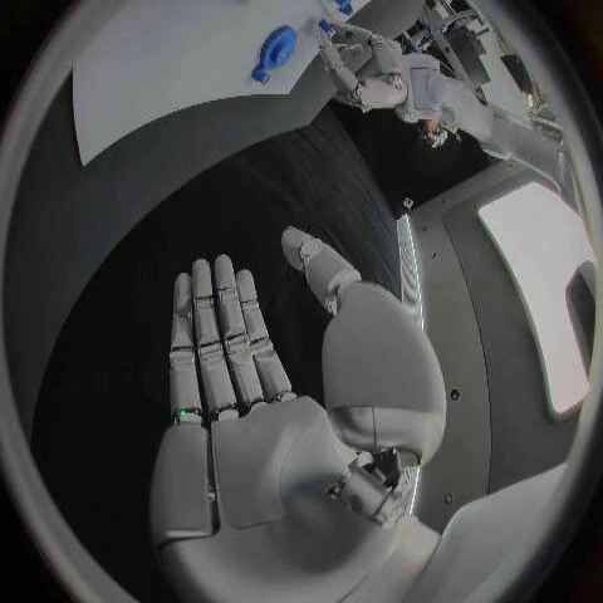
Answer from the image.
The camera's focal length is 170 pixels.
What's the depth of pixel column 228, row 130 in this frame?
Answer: about 23.0 cm
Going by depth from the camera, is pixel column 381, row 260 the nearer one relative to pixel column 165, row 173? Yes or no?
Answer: no
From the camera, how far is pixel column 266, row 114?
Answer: about 29.4 cm
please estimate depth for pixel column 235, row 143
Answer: about 29.3 cm
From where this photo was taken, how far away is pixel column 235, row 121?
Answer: about 22.6 cm
